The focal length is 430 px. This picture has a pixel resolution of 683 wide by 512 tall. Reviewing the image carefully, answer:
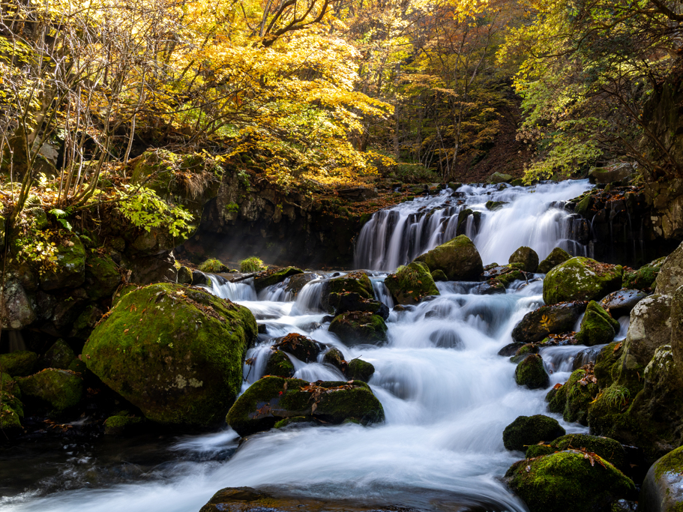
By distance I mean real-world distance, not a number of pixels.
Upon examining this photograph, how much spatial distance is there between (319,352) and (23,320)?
171 inches

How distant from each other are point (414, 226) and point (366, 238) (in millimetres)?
2088

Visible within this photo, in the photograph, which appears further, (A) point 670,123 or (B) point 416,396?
(A) point 670,123

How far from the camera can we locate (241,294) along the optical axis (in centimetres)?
1169

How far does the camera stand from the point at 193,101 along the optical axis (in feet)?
33.8

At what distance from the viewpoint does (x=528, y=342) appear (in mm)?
7568

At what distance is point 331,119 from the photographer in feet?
42.8

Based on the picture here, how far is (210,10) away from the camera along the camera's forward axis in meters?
11.5

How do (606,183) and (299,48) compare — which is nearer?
(299,48)

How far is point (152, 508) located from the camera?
4.18 meters

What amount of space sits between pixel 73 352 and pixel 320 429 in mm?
4235

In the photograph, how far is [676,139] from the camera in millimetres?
8561

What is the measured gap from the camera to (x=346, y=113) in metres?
12.8

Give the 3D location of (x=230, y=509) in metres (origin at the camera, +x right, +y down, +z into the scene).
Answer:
(-0.78, 1.79, 3.09)

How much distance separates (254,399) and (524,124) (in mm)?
12809

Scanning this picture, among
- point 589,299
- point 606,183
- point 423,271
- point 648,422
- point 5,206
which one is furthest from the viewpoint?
point 606,183

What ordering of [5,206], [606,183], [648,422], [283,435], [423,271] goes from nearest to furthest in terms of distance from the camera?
[648,422]
[283,435]
[5,206]
[423,271]
[606,183]

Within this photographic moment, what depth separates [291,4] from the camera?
14.2 meters

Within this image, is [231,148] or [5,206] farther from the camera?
[231,148]

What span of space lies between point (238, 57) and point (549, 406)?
920 cm

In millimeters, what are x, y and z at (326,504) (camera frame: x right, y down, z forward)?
(-118, 2000, 3491)

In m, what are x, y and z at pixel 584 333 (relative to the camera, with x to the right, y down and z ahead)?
(3.70, 1.18, 6.51)

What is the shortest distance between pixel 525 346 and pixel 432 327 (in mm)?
2085
